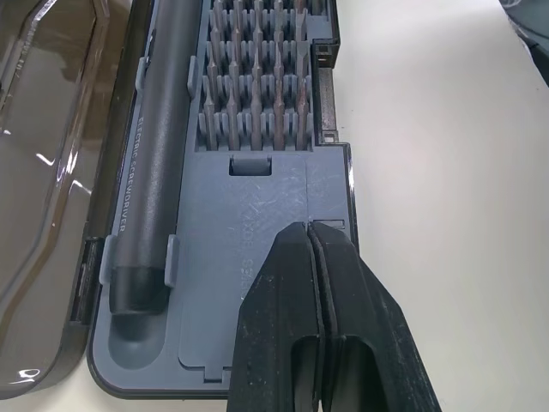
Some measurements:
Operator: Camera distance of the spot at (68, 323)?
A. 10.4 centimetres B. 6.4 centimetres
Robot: A.
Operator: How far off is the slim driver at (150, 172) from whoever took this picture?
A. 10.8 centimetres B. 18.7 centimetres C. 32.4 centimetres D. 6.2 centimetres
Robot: A.
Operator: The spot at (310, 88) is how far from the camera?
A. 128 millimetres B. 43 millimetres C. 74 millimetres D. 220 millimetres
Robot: A.
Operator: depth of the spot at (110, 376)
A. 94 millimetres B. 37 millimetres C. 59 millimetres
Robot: A.
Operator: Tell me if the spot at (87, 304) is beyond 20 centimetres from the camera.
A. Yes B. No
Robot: B.
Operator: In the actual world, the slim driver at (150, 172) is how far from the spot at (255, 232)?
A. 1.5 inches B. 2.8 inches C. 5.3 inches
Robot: A.
